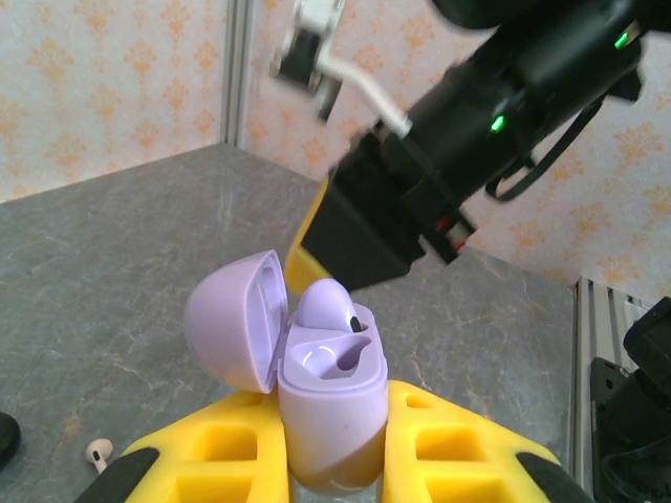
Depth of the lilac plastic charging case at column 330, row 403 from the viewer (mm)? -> 65
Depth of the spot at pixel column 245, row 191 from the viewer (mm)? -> 687
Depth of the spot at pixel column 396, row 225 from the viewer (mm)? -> 202
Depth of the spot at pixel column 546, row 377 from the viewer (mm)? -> 458
